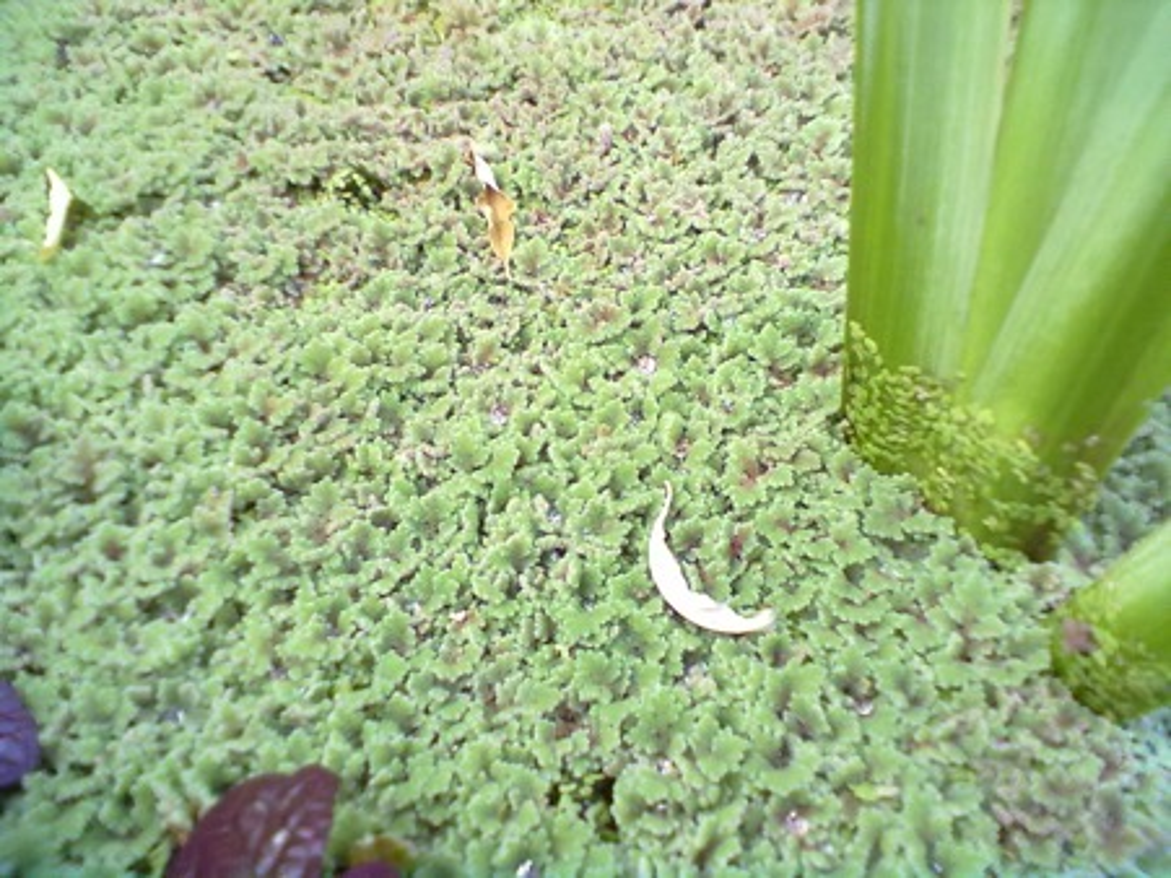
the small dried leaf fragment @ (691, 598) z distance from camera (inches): 13.4
